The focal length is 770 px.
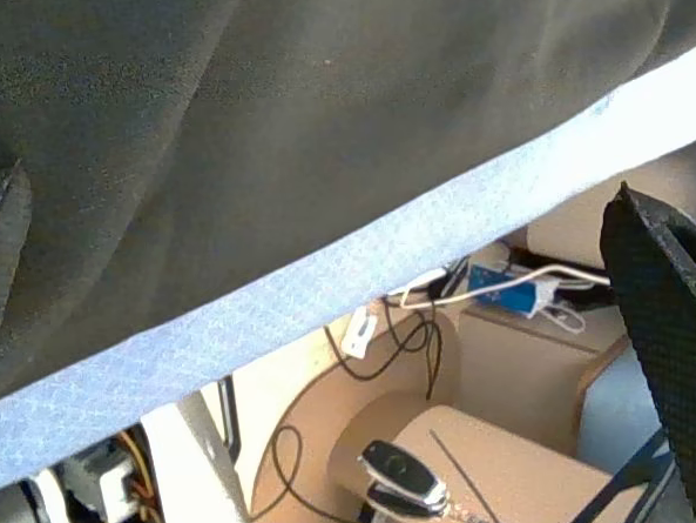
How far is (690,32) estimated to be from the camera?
0.429 m

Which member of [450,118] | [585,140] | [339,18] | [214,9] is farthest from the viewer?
[585,140]

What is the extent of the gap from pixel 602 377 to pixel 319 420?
0.477 metres

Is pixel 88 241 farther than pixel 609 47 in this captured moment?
No

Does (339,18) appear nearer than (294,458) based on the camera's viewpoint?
Yes

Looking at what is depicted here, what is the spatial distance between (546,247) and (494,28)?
49.09 inches

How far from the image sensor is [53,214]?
134 millimetres

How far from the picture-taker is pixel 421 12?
0.223 metres

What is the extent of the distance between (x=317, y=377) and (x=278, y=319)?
36.15 inches

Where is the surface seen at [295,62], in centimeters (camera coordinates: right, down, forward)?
(-1.3, -4.7, 18.3)

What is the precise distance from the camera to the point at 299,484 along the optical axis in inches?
46.95

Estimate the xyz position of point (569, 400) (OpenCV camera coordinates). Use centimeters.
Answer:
(36.7, 23.1, 138.7)

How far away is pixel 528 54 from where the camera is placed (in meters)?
0.283

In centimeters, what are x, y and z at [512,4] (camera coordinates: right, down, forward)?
(5.2, -8.3, 25.7)

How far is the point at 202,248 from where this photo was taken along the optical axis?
19.1 centimetres

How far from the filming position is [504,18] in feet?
0.842

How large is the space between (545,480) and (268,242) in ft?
3.485

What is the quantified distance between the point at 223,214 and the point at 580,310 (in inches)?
52.17

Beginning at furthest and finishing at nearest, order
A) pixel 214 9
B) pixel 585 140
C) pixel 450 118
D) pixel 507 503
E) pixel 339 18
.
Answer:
pixel 507 503, pixel 585 140, pixel 450 118, pixel 339 18, pixel 214 9

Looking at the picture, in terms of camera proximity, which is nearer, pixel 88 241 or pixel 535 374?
pixel 88 241

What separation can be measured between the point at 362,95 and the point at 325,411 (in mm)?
1058

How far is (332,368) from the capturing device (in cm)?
124.9

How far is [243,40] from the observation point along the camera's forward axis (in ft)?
0.538
